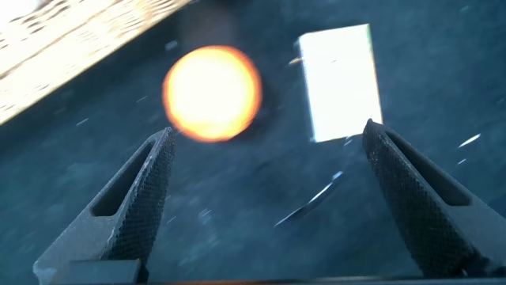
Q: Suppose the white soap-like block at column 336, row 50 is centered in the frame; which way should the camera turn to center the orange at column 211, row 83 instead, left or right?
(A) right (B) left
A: B
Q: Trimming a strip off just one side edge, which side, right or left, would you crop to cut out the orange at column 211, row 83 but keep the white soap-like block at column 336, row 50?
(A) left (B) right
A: A
